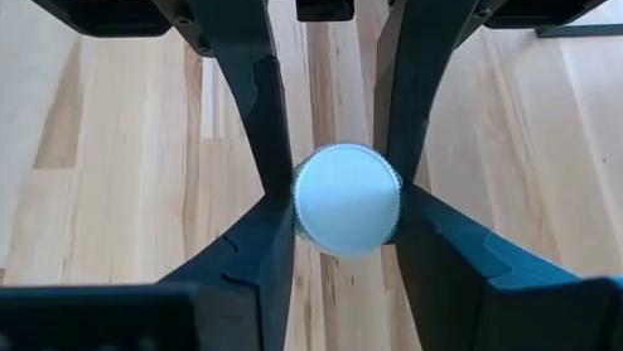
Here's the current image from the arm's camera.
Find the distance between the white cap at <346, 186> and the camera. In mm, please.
Around 97 millimeters

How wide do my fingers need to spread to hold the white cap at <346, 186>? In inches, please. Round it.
Around 1 inch

